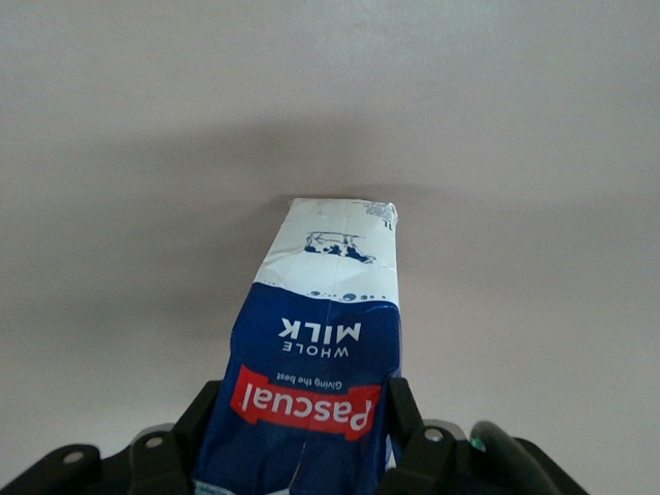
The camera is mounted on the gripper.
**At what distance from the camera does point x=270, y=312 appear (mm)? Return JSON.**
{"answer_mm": 158}

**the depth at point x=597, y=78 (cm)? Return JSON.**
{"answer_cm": 28.7}

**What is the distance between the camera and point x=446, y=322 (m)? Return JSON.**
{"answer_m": 0.375}

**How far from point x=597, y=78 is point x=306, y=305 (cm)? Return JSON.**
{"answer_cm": 28.0}

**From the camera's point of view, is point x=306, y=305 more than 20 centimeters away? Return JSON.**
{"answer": false}

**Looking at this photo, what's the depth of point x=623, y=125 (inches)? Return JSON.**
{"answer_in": 11.8}

